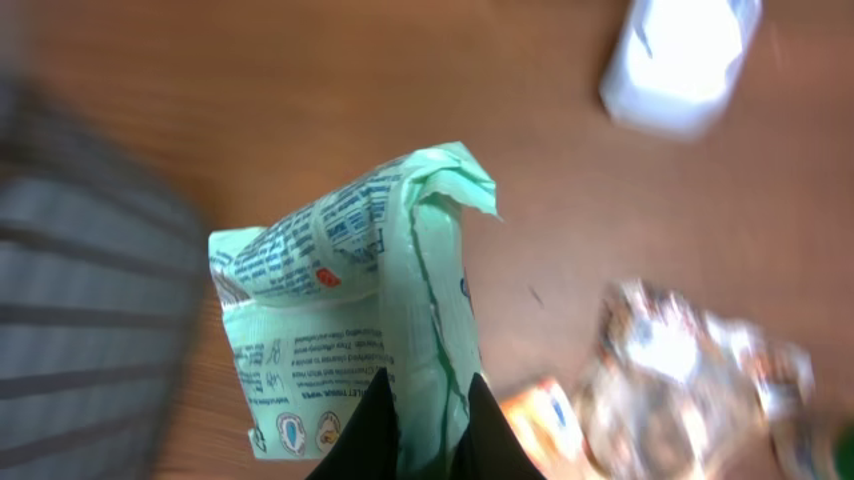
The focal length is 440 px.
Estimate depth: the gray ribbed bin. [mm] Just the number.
419
